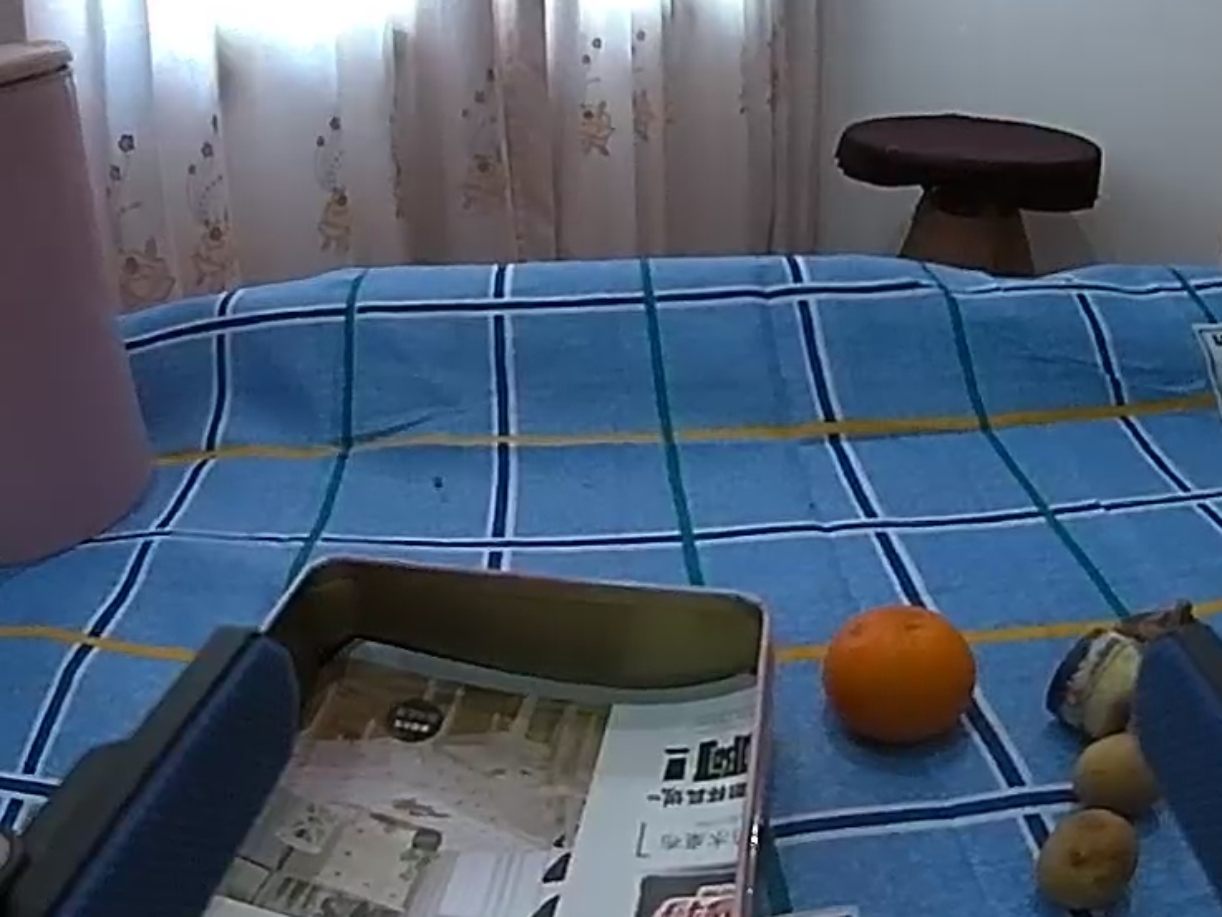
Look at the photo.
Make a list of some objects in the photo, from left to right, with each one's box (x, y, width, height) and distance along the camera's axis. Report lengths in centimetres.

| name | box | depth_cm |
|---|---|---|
| orange fruit | [822, 605, 153, 140] | 29.0 |
| dark brown round stool | [836, 113, 267, 162] | 209.7 |
| small brown round fruit | [1035, 808, 104, 104] | 22.4 |
| small brown round fruit | [1071, 731, 88, 88] | 25.8 |

